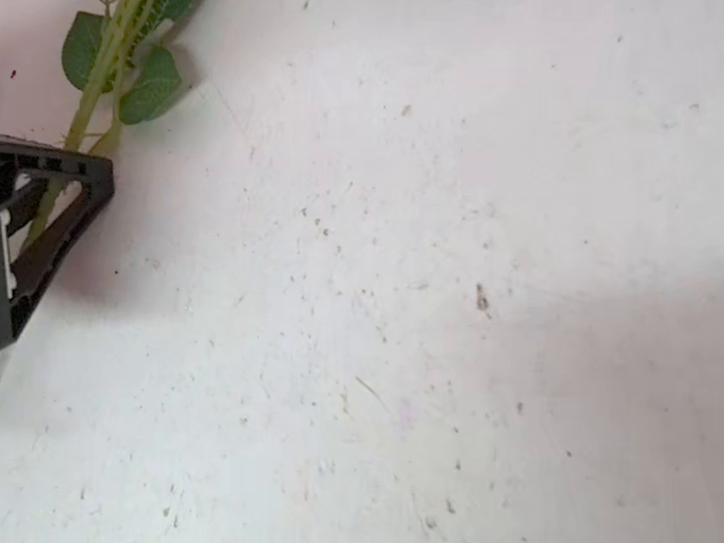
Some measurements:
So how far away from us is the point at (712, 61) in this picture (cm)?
Approximately 19.0 cm.
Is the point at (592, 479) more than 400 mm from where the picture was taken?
No.
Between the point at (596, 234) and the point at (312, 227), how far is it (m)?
Approximately 0.082 m.
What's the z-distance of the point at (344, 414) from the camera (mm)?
Approximately 204 mm.
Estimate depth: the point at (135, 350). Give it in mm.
Approximately 243 mm.
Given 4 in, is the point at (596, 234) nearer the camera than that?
No.
